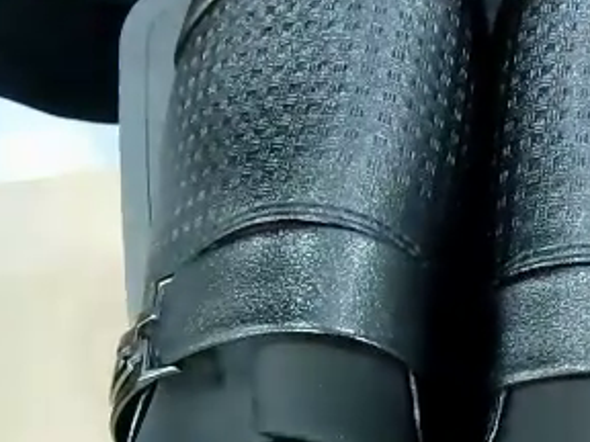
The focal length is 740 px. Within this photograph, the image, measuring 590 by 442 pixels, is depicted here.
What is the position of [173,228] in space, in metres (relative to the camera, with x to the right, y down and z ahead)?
(-0.023, 0.001, 0.138)

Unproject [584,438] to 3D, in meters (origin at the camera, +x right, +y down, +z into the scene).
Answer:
(0.040, 0.030, 0.094)

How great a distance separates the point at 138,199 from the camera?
224 mm

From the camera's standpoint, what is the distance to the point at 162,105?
221mm

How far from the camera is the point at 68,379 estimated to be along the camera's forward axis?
338 mm

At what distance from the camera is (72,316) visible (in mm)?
345

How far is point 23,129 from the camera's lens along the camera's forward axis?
1268mm

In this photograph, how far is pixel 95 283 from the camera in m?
0.346

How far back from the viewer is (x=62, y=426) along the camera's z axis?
0.334 meters

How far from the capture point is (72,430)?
33.2 centimetres

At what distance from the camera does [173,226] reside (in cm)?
13.8
